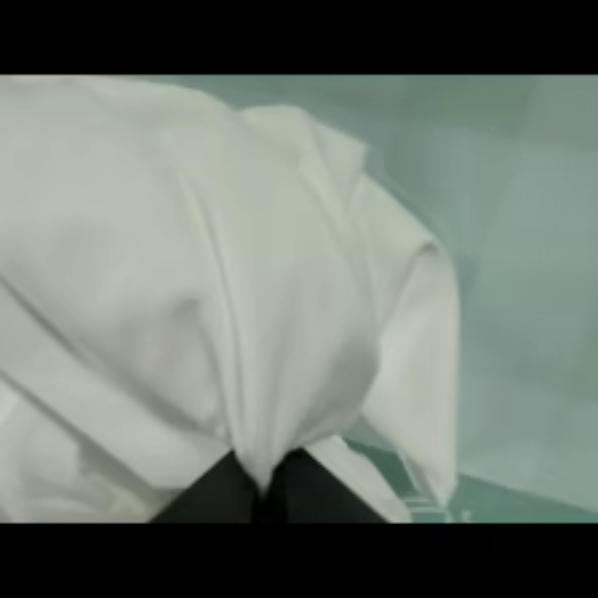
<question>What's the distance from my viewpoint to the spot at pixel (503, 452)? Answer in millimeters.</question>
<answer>about 223 millimeters</answer>
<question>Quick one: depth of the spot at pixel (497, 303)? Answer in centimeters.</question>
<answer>about 20.9 centimeters</answer>
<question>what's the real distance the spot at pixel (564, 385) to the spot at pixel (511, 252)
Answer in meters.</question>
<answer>about 0.050 meters</answer>
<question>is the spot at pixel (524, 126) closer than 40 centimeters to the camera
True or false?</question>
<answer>true</answer>
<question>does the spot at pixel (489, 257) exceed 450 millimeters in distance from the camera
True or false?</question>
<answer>false</answer>
